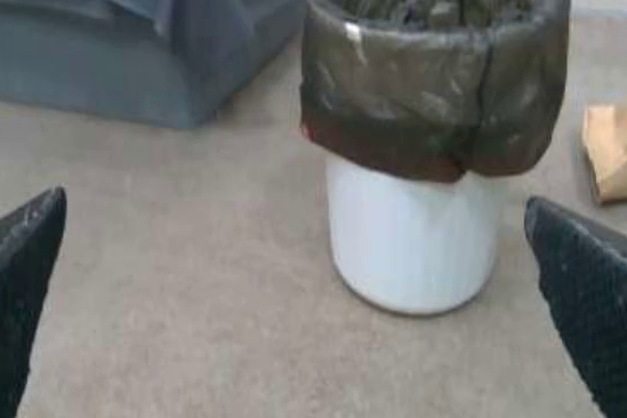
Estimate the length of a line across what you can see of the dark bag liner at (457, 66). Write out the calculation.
Actual size ≈ 25.2 cm
Opposite edges: (303, 55), (565, 74)
Size in the image = √((565 − 303)² + (74 − 55)²) = 263 px
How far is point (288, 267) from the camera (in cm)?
72.8
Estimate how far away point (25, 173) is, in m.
0.993
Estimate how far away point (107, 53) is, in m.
1.069
